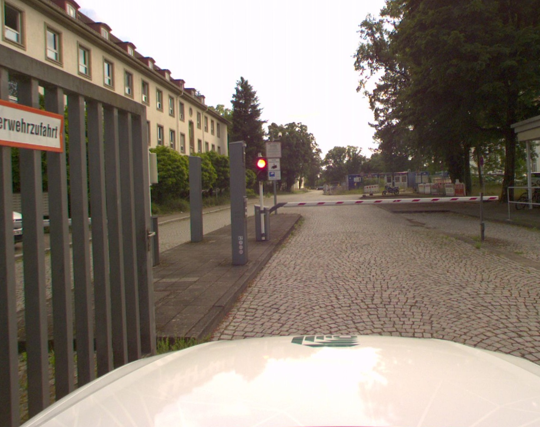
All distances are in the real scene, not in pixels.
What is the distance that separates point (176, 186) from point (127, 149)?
25109 mm

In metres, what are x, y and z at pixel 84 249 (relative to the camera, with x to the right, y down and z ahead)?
(-1.14, 0.21, 2.72)

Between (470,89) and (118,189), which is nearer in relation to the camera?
(118,189)

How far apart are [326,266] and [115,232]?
16.2ft

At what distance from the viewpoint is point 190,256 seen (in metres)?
8.25

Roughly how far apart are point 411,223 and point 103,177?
1490 cm

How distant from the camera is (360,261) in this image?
7.64 meters

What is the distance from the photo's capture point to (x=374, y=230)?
41.8 feet

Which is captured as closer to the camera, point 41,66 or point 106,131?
point 41,66

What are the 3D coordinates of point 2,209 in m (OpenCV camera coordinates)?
(-1.25, -0.03, 2.09)

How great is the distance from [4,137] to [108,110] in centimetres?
101

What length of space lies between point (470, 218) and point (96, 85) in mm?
16140

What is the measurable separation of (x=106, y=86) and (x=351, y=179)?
6289 cm

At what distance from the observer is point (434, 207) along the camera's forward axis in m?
21.2

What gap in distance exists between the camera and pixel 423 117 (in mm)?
21079

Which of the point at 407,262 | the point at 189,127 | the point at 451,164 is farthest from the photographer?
the point at 189,127

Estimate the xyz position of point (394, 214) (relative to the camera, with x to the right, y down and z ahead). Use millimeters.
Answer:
(6625, 42, 20513)

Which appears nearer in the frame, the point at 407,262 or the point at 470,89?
the point at 407,262

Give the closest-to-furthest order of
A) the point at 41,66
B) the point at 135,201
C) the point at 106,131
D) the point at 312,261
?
the point at 41,66, the point at 106,131, the point at 135,201, the point at 312,261

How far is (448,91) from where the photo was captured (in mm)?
19907

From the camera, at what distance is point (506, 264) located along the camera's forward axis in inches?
260

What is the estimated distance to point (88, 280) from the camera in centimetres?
271

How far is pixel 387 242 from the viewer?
393 inches
